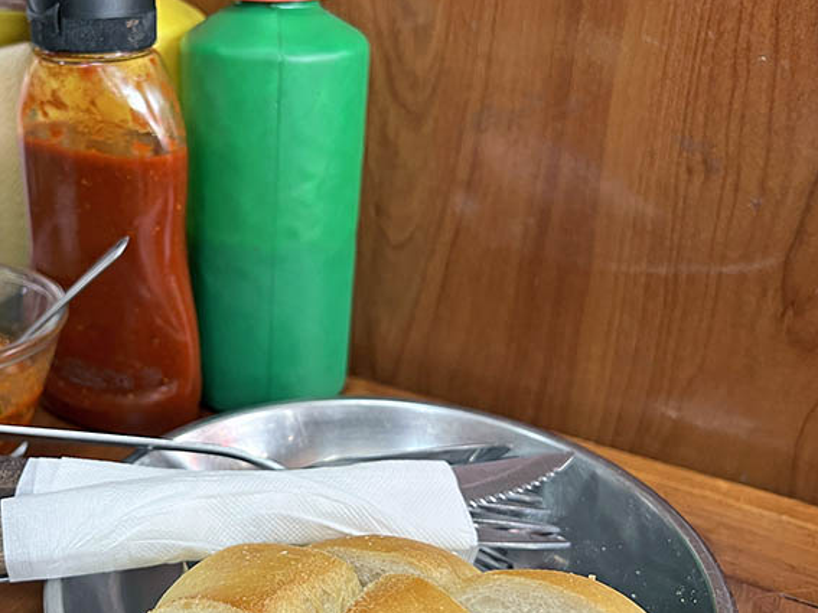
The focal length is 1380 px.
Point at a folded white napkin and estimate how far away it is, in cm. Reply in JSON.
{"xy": [217, 511], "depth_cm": 38.7}
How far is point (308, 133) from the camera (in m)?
0.453
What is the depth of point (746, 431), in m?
0.469
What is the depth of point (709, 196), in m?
0.442
